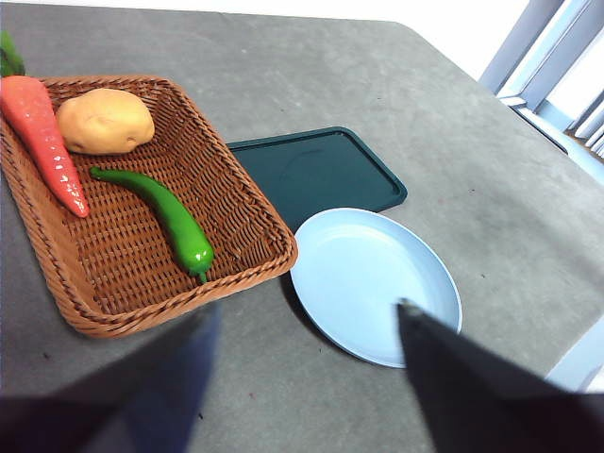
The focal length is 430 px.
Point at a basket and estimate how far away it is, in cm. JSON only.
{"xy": [247, 253], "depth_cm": 41.5}
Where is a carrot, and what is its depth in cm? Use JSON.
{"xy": [42, 137], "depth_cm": 37.4}
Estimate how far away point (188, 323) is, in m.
0.11
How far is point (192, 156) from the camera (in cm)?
47.1
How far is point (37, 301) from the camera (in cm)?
34.2
